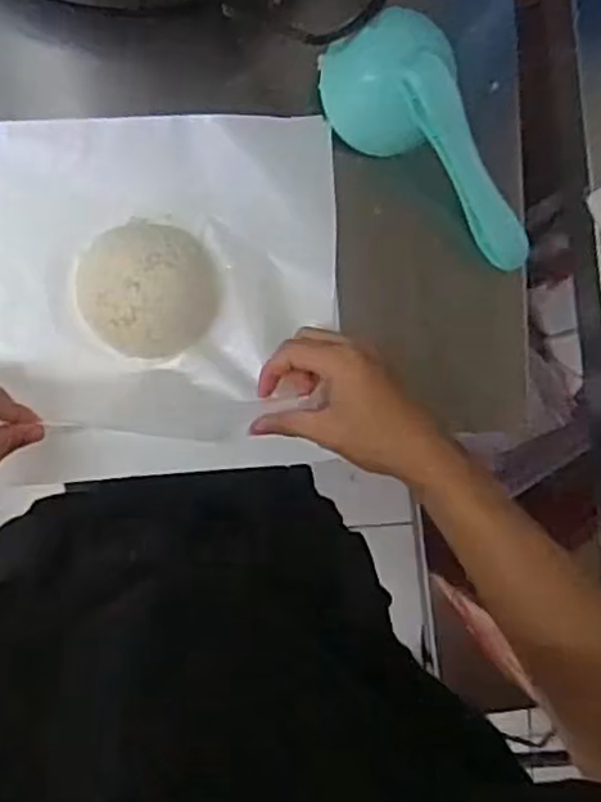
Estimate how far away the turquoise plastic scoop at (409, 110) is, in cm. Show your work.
Opposite edges: (394, 6), (501, 271)
True span ≈ 19.8 cm
Span in the image = √((501 - 394)² + (271 - 6)²) = 286 px
Focal length ≈ 780 px
Depth = focal length · true span / span in the image = 780 · 19.8 / 286 = 54.0 cm
